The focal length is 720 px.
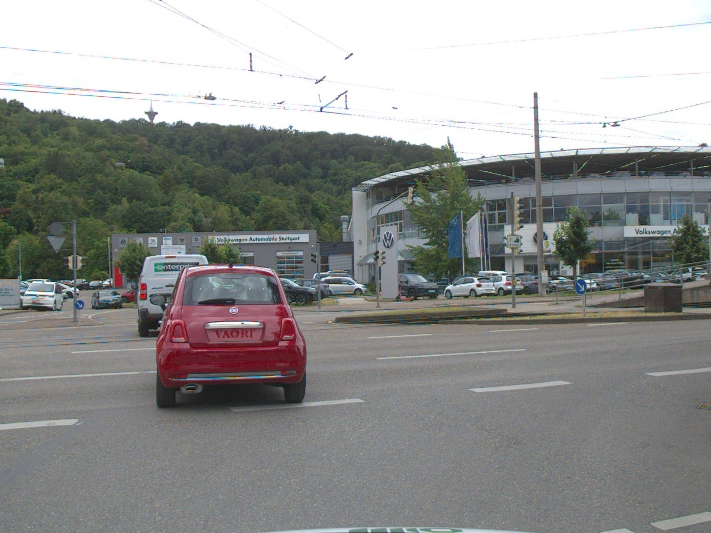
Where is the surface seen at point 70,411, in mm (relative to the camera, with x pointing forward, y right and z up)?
(7686, -3027, -1464)

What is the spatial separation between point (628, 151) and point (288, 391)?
68.9 metres

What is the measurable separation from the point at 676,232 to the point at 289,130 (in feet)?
196

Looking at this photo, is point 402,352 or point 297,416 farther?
point 402,352

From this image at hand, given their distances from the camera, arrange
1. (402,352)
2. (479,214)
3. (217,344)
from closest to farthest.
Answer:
(217,344) → (402,352) → (479,214)

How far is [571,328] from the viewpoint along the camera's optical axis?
17.1 metres

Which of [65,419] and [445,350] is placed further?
[445,350]

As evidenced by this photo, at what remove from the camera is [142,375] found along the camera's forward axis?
33.4 ft

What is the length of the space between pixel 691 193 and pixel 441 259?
86.4 feet

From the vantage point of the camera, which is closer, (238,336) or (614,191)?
(238,336)

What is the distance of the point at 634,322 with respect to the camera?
1838 centimetres

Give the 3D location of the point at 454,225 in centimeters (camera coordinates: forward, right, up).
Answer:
(6495, 902, 350)

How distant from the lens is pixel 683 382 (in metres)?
9.51

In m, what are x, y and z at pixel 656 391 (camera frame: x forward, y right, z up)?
(8.84, 3.73, -1.48)

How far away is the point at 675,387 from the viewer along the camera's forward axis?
29.9 feet

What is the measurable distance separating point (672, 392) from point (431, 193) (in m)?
71.5

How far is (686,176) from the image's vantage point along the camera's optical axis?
71.8 meters

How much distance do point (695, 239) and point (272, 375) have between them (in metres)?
56.1

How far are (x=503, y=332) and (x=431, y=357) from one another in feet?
15.7

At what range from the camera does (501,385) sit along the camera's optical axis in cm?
923

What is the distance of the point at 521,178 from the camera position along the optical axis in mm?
74240

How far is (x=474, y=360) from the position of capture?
11.6 metres

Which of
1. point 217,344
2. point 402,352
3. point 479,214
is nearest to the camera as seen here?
point 217,344
